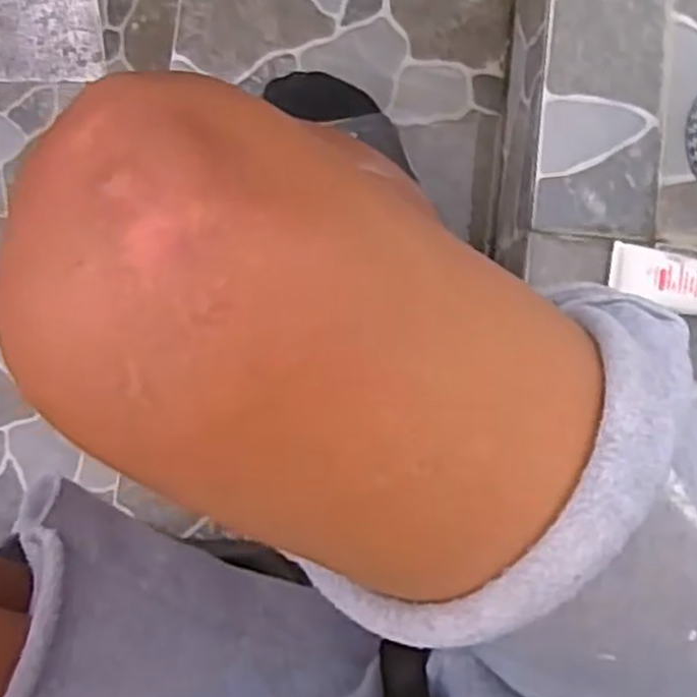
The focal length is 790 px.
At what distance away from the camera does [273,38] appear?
0.674 metres

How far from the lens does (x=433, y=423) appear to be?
0.203 metres

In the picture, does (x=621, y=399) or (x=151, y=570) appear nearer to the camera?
(x=621, y=399)

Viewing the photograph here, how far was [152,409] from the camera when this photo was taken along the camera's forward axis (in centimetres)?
18.8

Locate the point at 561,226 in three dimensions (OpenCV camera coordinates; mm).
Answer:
(138, -84, 519)

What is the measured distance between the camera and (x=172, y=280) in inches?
6.84

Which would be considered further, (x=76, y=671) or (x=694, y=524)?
(x=76, y=671)

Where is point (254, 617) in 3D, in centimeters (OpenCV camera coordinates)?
(-4.9, 13.0, 41.6)

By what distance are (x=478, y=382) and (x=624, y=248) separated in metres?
0.343

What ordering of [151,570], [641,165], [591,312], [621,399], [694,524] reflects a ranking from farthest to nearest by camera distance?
1. [641,165]
2. [151,570]
3. [591,312]
4. [694,524]
5. [621,399]

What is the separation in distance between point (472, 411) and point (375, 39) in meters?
0.549

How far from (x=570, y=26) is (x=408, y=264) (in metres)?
0.392

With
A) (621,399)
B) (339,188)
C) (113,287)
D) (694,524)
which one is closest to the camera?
(113,287)

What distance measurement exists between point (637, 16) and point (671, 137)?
8.4 cm

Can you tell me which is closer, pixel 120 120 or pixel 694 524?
pixel 120 120

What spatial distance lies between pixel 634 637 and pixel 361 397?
5.24 inches

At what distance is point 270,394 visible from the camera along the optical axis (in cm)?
18.4

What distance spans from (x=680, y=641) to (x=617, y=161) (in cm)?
33.2

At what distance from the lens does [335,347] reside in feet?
0.614

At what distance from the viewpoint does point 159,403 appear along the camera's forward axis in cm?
18.7

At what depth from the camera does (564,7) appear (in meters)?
0.509

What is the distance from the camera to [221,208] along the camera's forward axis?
0.572 ft

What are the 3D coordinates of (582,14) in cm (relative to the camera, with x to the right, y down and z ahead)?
(15.6, -22.6, 50.9)
